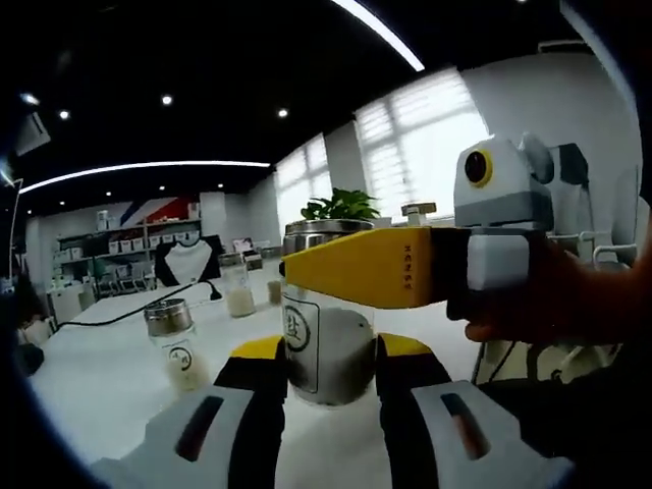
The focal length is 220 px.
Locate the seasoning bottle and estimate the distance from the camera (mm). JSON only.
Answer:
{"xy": [331, 357], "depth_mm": 84}

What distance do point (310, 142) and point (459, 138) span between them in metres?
2.497

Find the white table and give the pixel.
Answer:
(92, 377)

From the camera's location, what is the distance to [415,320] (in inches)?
9.83

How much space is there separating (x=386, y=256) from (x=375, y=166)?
9.301 feet

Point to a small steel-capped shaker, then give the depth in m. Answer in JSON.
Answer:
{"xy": [178, 346], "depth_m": 0.119}

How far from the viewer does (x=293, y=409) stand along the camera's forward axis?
0.121 m

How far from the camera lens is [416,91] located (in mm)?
2024

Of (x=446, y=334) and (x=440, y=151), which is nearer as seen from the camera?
(x=446, y=334)

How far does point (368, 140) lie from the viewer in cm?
265.8

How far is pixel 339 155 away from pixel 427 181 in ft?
4.553

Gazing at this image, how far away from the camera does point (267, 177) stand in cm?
455.2

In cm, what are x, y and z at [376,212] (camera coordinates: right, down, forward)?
(20.9, -14.3, 100.2)

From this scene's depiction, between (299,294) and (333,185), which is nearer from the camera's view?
(299,294)

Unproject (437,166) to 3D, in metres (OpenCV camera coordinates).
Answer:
(1.173, -0.848, 2.086)

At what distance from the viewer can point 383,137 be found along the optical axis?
8.158 feet

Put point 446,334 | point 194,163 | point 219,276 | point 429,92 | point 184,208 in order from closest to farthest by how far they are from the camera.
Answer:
point 446,334 < point 219,276 < point 429,92 < point 194,163 < point 184,208

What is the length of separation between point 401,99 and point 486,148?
9.315ft

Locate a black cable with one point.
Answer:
(123, 318)

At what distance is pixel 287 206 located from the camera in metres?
4.133

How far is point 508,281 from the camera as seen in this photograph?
0.179ft
